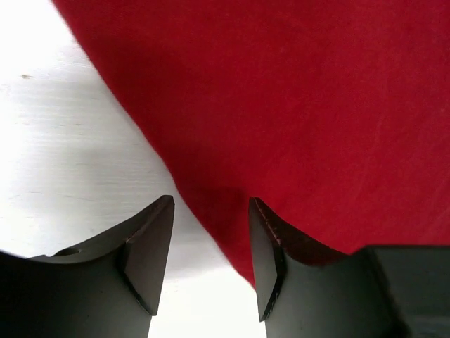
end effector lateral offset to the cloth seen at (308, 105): right by 6cm
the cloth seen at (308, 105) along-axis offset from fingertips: 5cm
